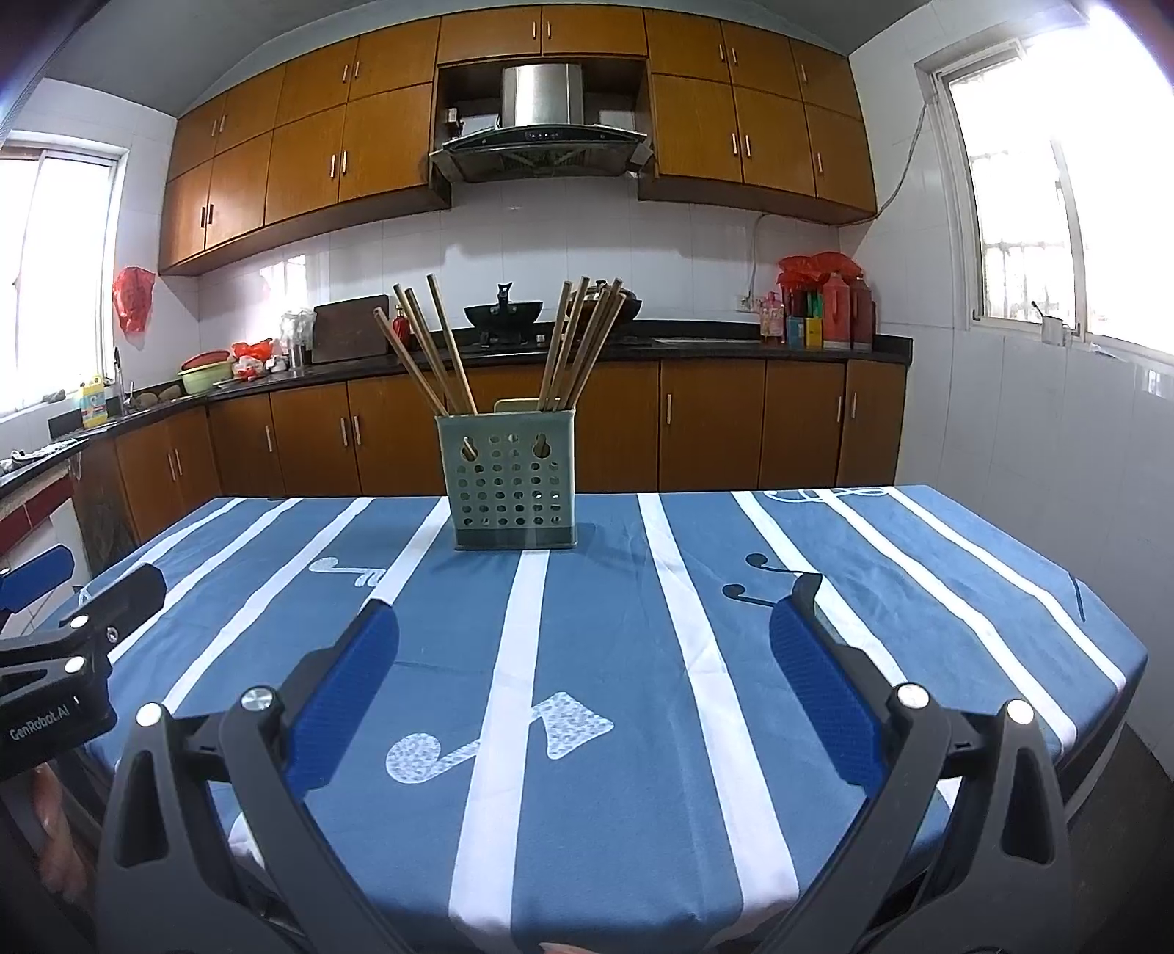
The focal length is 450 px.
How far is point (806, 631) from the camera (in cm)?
9.4
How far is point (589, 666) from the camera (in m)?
0.287
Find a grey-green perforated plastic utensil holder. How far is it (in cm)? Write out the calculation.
Position in the image: (511, 481)
Endpoints: (444, 475), (574, 474)
Span in pixels = √((574 − 444)² + (475 − 474)²) = 130 px
Actual span ≈ 12.6 cm
Depth = focal length × actual span / span in pixels = 450 × 12.6 / 130 = 43.6 cm
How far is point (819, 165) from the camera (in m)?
1.448
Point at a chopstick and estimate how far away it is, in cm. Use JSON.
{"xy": [438, 405], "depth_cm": 40.0}
